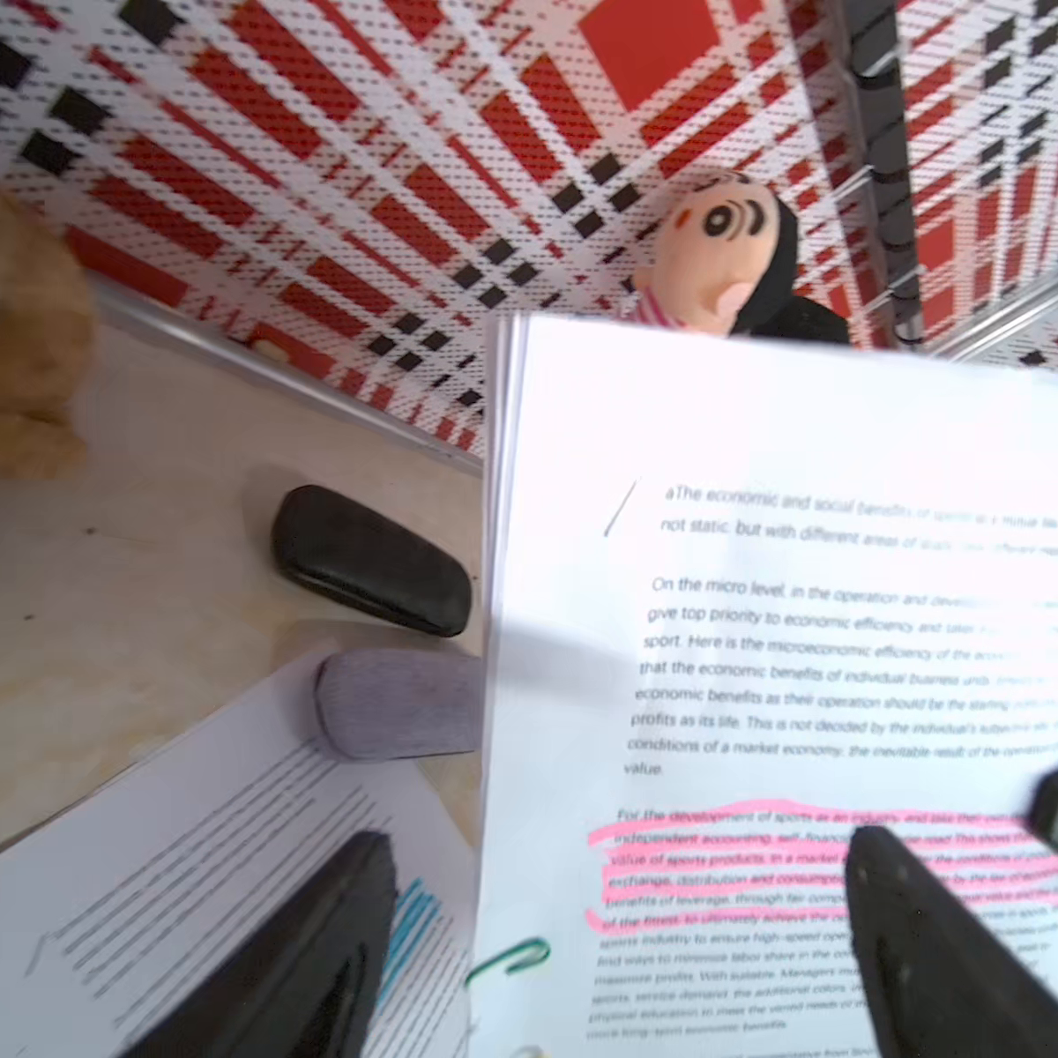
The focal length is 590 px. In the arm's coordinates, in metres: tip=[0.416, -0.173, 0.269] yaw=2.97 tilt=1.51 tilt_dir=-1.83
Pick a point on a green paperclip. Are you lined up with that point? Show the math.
Green paperclip: pixel (529, 953)
Where the gripper would land if lowered vertically: below the picture
Offset right in the picture ≈ 0.037 m
Offset up in the picture ≈ 0.014 m
Picture right, in the arm's axes = (cos(yaw), sin(yaw)) = (cos(2.97), sin(2.97)) = (-0.985, 0.171)
Picture up, in the arm's axes = (-sin(yaw), cos(yaw)) = (-0.171, -0.985)
Move = offset right × picture right + offset up × picture up = 0.037 × (-0.985, 0.171) + 0.014 × (-0.171, -0.985) = (-0.039, -0.007) m
Goal = tip + move = (0.416, -0.173) + (-0.039, -0.007) = (0.377, -0.180) m
Distance to move = √((-0.039)² + (-0.007)²) = 0.040 m
Lined up (within 0.02 m)? 0.040 ≥ 0.02, so no
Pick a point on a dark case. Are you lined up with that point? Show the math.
Dark case: pixel (346, 553)
Where the gripper would land if lowered vertically: below the picture
Offset right in the picture ≈ 0.001 m
Offset up in the picture ≈ 0.259 m
Picture right, in the arm's axes = (cos(yaw), sin(yaw)) = (cos(2.97), sin(2.97)) = (-0.985, 0.171)
Picture up, in the arm's axes = (-sin(yaw), cos(yaw)) = (-0.171, -0.985)
Move = offset right × picture right + offset up × picture up = 0.001 × (-0.985, 0.171) + 0.259 × (-0.171, -0.985) = (-0.045, -0.255) m
Goal = tip + move = (0.416, -0.173) + (-0.045, -0.255) = (0.371, -0.428) m
Distance to move = √((-0.045)² + (-0.255)²) = 0.259 m
Lined up (within 0.02 m)? 0.259 ≥ 0.02, so no
